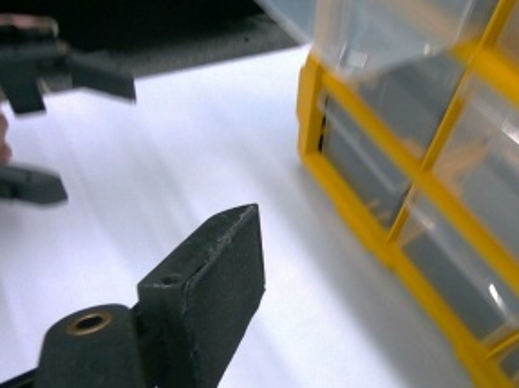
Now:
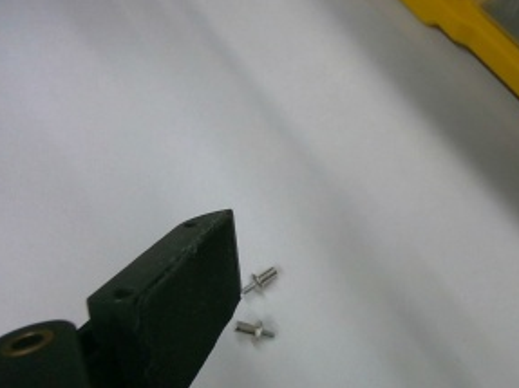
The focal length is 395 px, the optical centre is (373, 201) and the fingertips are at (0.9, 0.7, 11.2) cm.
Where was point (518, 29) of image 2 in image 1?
[423, 267]
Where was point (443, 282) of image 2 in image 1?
out of view
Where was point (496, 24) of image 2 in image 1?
[410, 262]
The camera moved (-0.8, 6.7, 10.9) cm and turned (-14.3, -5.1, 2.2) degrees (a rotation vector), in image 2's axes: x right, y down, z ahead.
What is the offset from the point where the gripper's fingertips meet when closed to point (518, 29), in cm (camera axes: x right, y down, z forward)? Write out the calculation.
In image 1: (423, 267)
Lens distortion: small
With the camera's turn undone = (423, 267) rotated by (14.3, 5.1, -2.2) degrees = (459, 165)
Disparity in y = 165 - 29 = 136 px
Pixels from centre = 165 - 201 = -36 px
Depth = (focal length * move down - pixels from centre * move ahead) / disparity = (395 * 6.7 - (-36) * 10.9) / 136 = (2646.5 - (-392.4)) / 136 = 3038.9 / 136 = 22.3 cm
Right of the camera ≈ 8.3 cm
Down from the camera ≈ -9.9 cm
From the fingertips = (right, down, depth) - fingertips = (8.3, -9.9, 22.3) - (0.9, 0.7, 11.2) = (7.4, -10.6, 11.1) cm
Would the fingertips close on that exact spot? no
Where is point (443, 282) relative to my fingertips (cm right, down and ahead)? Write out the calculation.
In image 1: out of view, so can't triangulate
Depth by eye ≈ 18.5 cm
Right of the camera = (x - centre x) * depth / focal length = (443 - 373) * 18.5 / 395 = 3.3 cm
Down from the camera = (y - centre y) * depth / focal length = (282 - 201) * 18.5 / 395 = 3.8 cm
From the fingertips = (right, down, depth) - fingertips = (3.3, 3.8, 18.5) - (0.9, 0.7, 11.2) = (2.4, 3.1, 7.3) cm
Would the fingertips close on that exact spot? no
